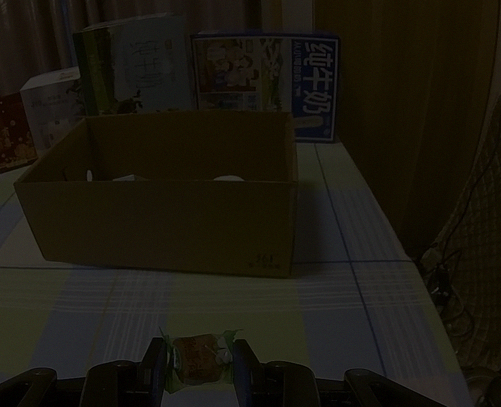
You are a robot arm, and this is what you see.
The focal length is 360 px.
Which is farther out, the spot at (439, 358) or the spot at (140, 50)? The spot at (140, 50) is the farther one.
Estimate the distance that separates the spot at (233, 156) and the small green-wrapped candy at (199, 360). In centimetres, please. Around 47.4cm, point to point.
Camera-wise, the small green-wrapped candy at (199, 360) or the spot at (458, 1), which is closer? Should be the small green-wrapped candy at (199, 360).
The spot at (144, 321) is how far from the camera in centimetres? About 37.7cm.
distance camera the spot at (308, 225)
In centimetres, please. Estimated at 52.4cm.
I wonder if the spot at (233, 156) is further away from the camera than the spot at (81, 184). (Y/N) Y
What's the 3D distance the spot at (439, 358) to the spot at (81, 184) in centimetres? About 43.3cm, straight-line.
